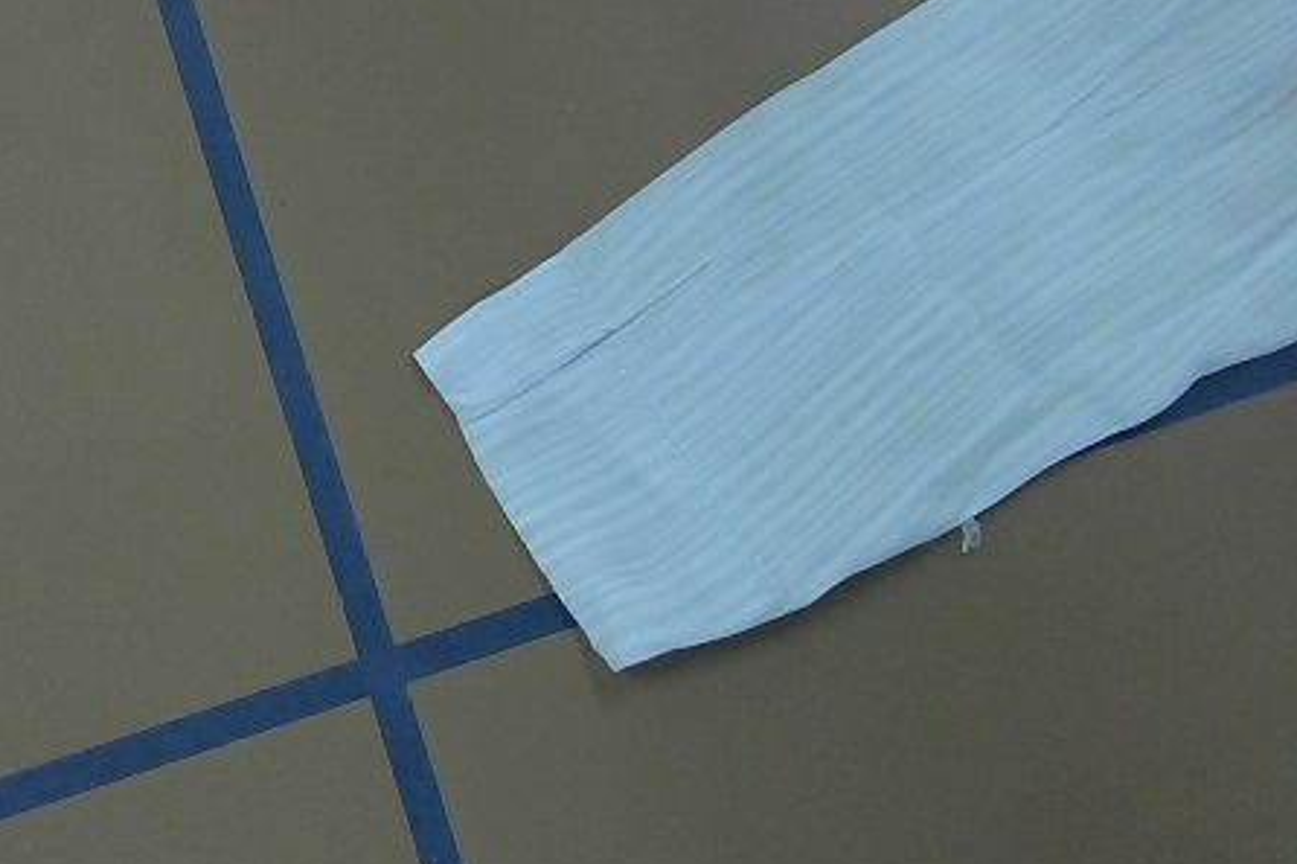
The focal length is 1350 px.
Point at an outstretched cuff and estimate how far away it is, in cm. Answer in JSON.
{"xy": [754, 466], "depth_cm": 35.5}
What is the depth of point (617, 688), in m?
0.349
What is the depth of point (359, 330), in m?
0.368
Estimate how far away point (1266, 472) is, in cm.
35.3
